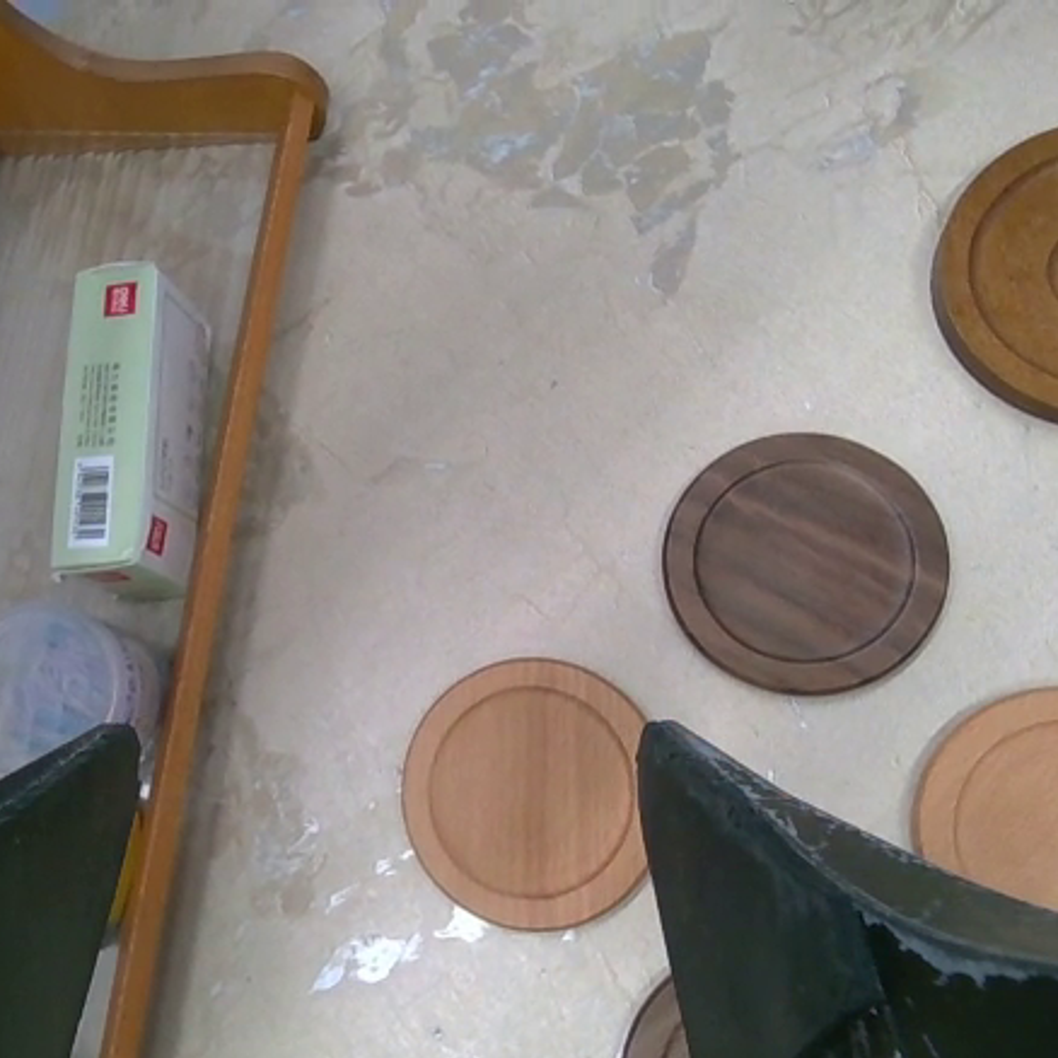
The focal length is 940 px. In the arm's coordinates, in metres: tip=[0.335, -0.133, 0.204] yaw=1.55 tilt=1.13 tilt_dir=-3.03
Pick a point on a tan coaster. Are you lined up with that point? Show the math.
Tan coaster: pixel (518, 766)
Going straight down, the gripper lands at: (552, 807)
Offset right in the image ≈ -0.011 m
Offset up in the image ≈ 0.014 m
Image right, in the arm's axes = (cos(yaw), sin(yaw)) = (cos(1.55), sin(1.55)) = (0.021, 1.000)
Image up, in the arm's axes = (-sin(yaw), cos(yaw)) = (-1.000, 0.021)
Move = offset right × image right + offset up × image up = -0.011 × (0.021, 1.000) + 0.014 × (-1.000, 0.021) = (-0.014, -0.011) m
Target = tip + move = (0.335, -0.133) + (-0.014, -0.011) = (0.321, -0.144) m
Distance to move = √((-0.014)² + (-0.011)²) = 0.018 m
Lined up (within 0.02 m)? 0.018 < 0.02, so yes
